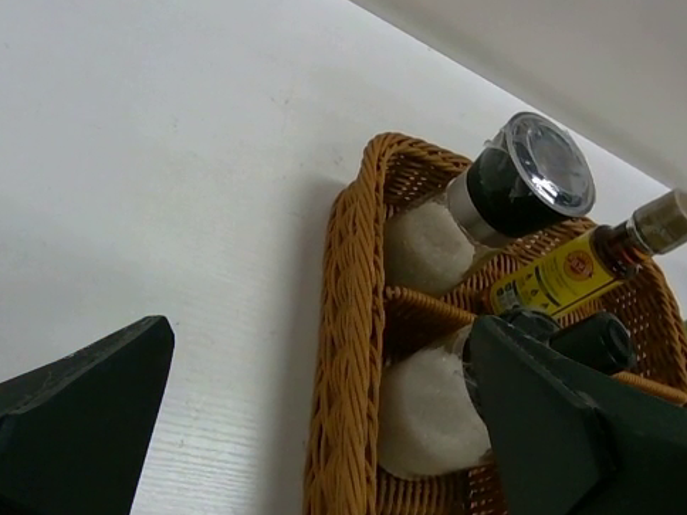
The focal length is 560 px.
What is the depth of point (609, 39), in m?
0.575
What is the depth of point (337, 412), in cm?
27.4
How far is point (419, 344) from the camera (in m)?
0.335
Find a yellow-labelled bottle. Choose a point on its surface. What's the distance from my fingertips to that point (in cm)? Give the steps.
Where the fingertips would meet: at (318, 329), depth ~ 14.9 cm
Yellow-labelled bottle: at (581, 270), depth ~ 33.2 cm
Forward = object depth - fingertip depth = 33.2 - 14.9 = 18.3 cm
Right of the fingertips ~ 15.2 cm
Down from the fingertips ~ -1.5 cm
Total distance = sqrt(forward**2 + right**2 + down**2) = sqrt(18.3**2 + 15.2**2 + (-1.5)**2) = 23.8 cm
